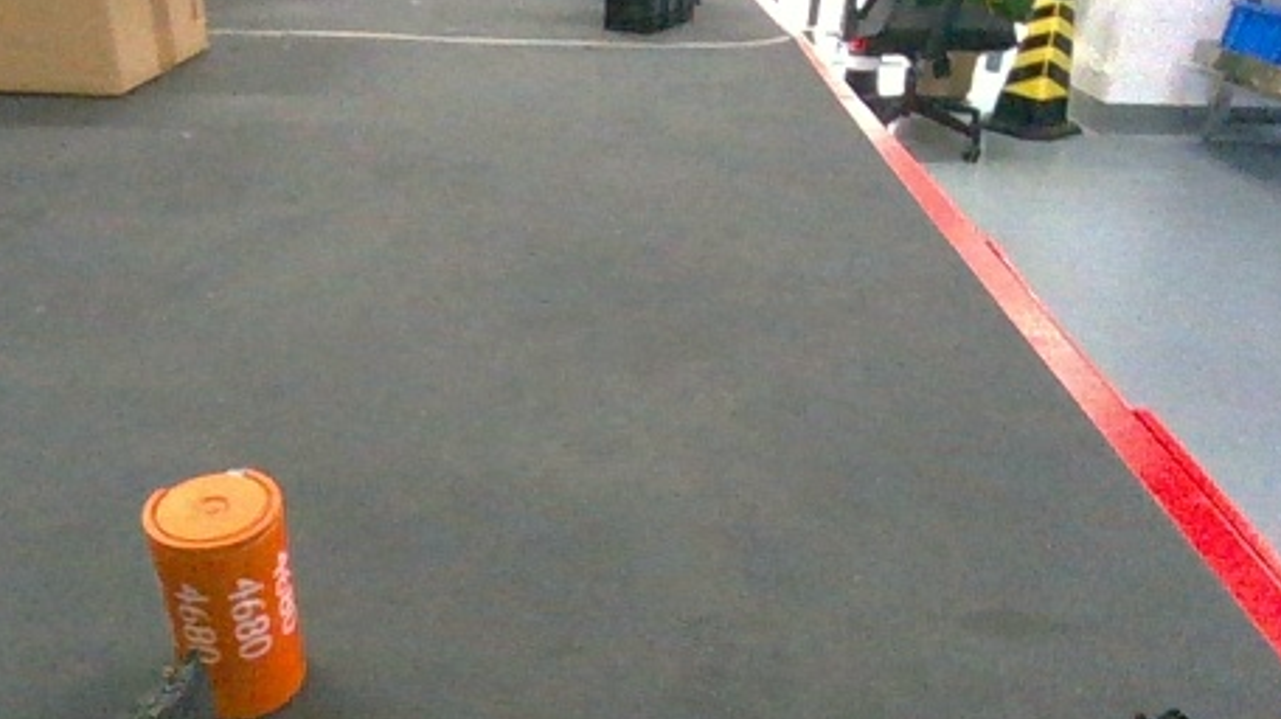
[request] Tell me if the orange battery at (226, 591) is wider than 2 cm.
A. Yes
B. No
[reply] A.
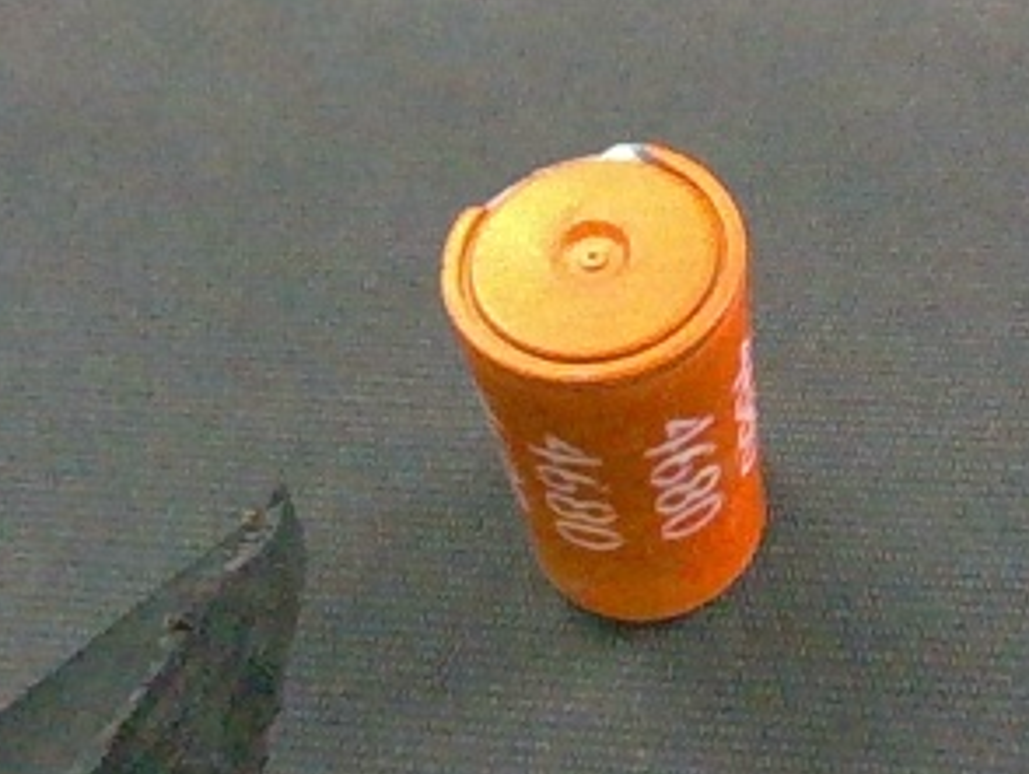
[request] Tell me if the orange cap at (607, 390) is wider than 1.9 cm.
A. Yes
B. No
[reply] A.
